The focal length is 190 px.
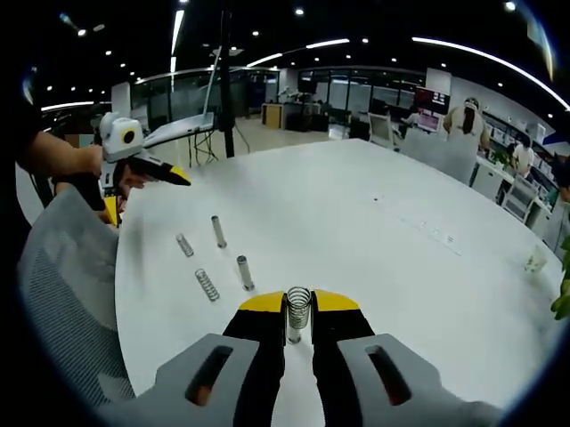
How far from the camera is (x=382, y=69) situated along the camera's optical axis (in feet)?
12.79

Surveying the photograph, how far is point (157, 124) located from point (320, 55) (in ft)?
17.89

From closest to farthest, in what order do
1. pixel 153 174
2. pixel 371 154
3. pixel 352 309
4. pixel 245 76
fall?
pixel 352 309
pixel 153 174
pixel 371 154
pixel 245 76

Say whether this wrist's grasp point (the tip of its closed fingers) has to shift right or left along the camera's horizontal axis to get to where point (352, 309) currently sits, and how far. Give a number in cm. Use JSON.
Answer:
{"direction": "right", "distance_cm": 2.5}

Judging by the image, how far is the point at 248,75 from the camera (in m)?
4.72

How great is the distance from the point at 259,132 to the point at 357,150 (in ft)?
14.33

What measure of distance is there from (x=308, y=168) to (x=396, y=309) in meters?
0.48

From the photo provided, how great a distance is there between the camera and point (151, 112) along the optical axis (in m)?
3.76

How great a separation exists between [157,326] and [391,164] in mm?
882

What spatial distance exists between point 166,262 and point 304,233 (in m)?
0.25

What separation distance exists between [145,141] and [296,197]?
1.671ft

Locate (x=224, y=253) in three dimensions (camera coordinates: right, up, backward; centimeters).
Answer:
(-10.8, -7.1, -28.3)

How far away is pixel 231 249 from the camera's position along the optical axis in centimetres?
29.3

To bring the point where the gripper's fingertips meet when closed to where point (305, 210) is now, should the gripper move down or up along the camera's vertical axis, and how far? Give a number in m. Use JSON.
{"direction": "up", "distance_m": 0.060}

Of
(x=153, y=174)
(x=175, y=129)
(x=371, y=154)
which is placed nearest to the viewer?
(x=153, y=174)

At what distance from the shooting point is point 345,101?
16.591ft

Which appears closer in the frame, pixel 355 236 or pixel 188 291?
pixel 188 291

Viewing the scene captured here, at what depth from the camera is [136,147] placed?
0.756 feet

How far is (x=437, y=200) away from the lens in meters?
0.47

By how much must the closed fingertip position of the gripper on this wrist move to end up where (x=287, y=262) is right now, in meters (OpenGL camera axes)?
(-0.012, -0.019, -0.151)

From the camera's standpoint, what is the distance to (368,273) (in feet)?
0.85

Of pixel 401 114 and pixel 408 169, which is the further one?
pixel 401 114

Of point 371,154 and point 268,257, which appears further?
point 371,154

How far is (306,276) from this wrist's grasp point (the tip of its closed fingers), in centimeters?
13.6

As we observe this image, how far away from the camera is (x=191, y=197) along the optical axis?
0.43m

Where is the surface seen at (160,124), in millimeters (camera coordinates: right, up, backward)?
(-3821, 2475, -4077)

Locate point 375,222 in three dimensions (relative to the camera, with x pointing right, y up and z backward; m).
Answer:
(0.172, -0.028, -0.367)
